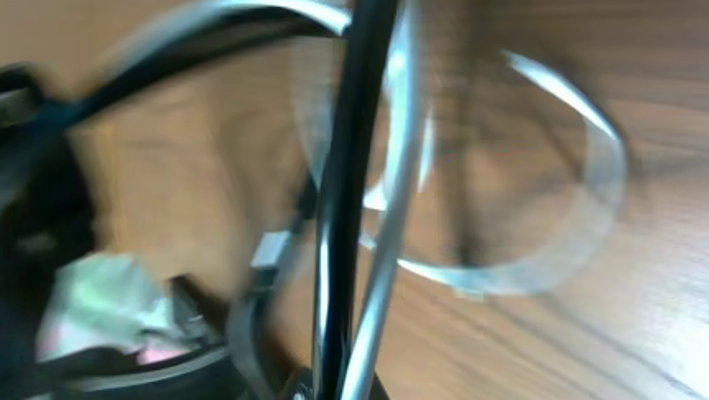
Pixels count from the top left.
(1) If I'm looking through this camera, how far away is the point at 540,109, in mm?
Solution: 209 mm
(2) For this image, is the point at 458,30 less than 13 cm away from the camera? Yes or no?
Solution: no
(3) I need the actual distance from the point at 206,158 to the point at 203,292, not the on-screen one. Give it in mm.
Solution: 151 mm
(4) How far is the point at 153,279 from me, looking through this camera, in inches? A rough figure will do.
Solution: 29 in
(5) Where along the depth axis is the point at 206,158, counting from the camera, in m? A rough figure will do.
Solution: 0.51 m
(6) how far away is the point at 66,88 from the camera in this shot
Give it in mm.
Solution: 797 mm
